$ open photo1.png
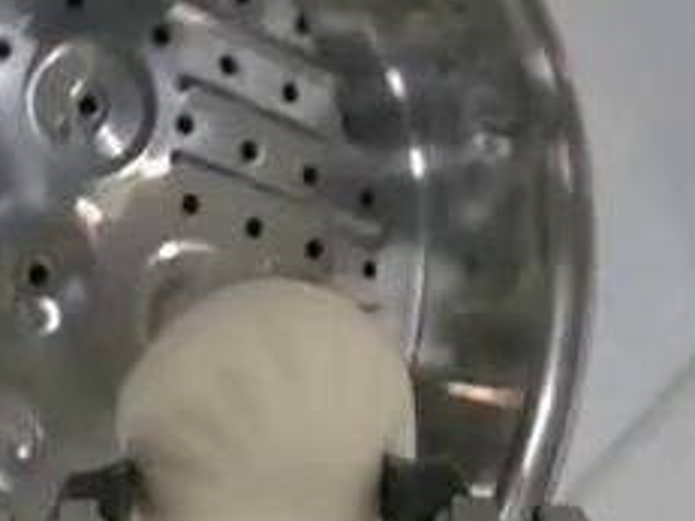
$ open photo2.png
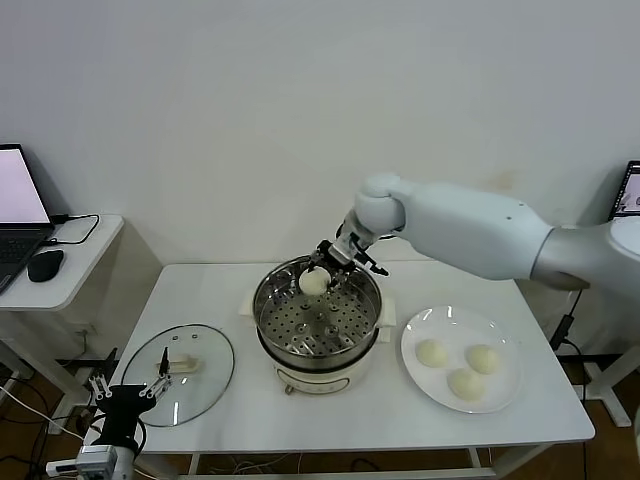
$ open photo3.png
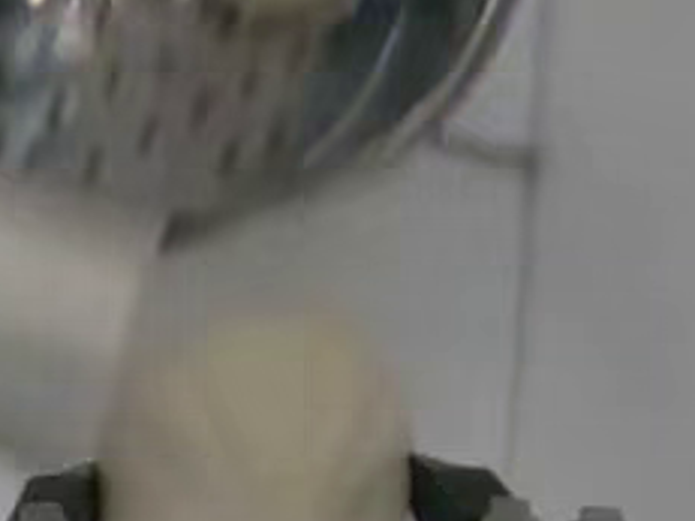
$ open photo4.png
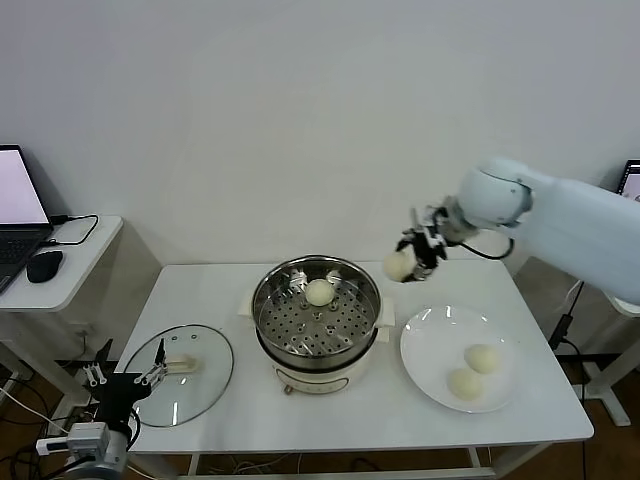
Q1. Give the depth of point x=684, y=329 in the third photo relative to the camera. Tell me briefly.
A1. I'd say 553 millimeters.

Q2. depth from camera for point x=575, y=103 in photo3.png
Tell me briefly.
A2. 640 millimeters.

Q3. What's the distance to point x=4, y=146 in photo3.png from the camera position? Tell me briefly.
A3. 328 millimeters from the camera.

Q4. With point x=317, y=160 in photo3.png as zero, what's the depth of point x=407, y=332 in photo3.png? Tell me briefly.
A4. I'd say 251 millimeters.

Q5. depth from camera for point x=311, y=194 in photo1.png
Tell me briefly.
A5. 335 millimeters, roughly.

